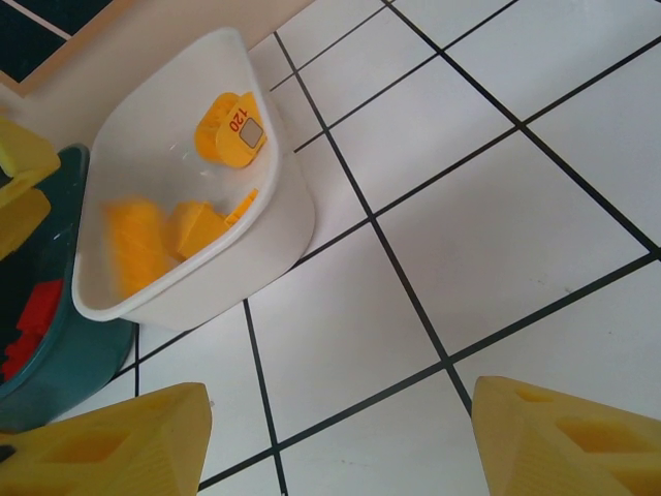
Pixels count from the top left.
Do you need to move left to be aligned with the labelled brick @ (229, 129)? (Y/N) Y
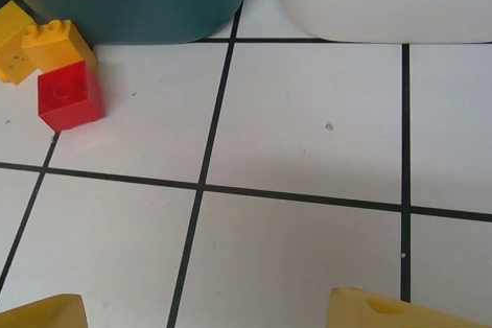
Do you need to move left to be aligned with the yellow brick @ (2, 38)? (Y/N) Y
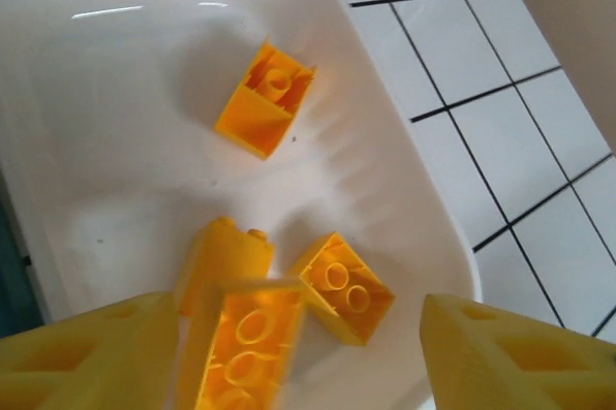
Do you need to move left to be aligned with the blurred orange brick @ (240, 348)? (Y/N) Y
